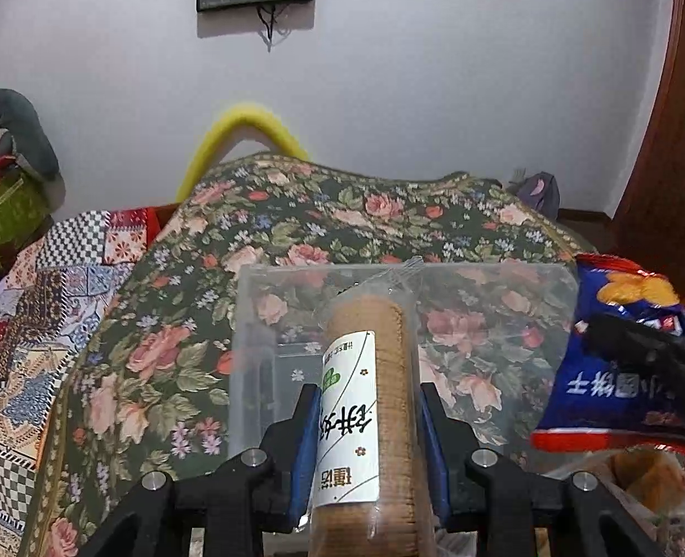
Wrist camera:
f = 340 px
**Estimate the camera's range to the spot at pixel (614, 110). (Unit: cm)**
125.2 centimeters.

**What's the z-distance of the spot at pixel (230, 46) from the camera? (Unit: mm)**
959 millimeters.

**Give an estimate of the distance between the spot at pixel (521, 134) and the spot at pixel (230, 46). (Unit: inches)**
51.3 inches.

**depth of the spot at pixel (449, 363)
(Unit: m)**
0.249 meters.

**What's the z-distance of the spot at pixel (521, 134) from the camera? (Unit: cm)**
135.1 centimeters.

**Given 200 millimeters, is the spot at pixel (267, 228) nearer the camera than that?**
No.

